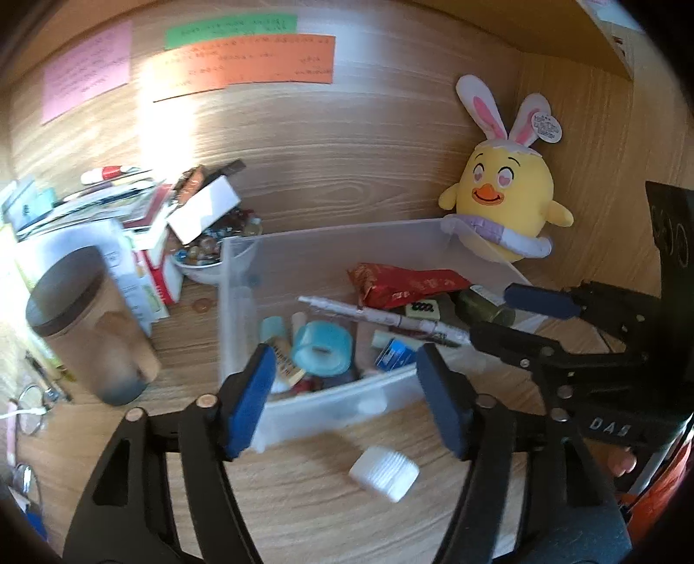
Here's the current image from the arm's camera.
far object the spot at pixel column 427, row 463 vs the spot at pixel column 294, row 149: the spot at pixel column 294, row 149
estimated depth of the spot at pixel column 353, row 372: 18.8 cm
the spot at pixel column 427, row 463 → the spot at pixel column 346, row 461 length: 6.0 cm
camera depth of the spot at pixel column 162, row 91: 18.0 cm
the spot at pixel column 222, row 277 depth value: 17.9 cm
camera range to the spot at pixel column 346, row 461: 15.6 cm
